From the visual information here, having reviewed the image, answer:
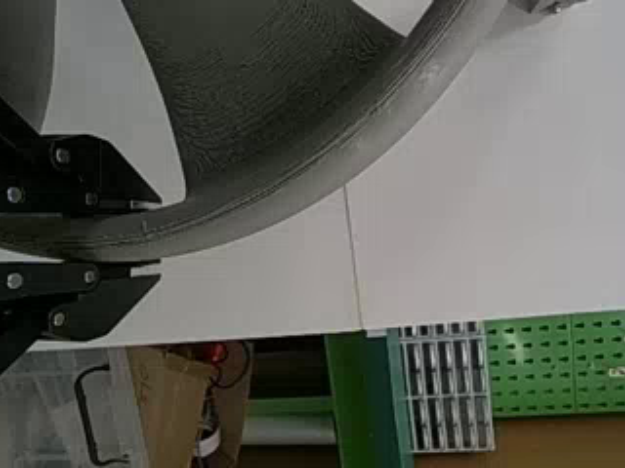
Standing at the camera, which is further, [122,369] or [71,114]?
[122,369]

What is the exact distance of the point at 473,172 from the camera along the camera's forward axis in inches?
15.27

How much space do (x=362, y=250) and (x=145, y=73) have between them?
287 millimetres

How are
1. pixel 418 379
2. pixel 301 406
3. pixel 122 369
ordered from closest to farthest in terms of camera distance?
pixel 122 369 → pixel 418 379 → pixel 301 406

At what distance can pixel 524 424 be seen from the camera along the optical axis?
1.242 m

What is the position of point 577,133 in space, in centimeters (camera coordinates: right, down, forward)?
(23.9, -9.1, 36.9)

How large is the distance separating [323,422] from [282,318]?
0.957m

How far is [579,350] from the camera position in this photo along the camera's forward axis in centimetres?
121.1

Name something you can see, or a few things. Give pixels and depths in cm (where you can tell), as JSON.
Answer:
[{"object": "cardboard box", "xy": [170, 400], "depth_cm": 82.2}, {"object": "wheel", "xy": [254, 195]}]

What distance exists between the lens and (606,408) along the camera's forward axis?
1.209 meters

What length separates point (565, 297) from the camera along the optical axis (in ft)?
1.256

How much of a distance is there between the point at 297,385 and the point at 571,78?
1.228 meters

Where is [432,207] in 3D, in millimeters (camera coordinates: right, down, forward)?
(115, -25, 398)

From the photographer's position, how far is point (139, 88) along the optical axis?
44.1cm

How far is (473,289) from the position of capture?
0.398m

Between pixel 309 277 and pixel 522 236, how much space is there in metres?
0.207

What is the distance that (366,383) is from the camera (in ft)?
1.420

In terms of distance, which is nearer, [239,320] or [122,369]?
[239,320]
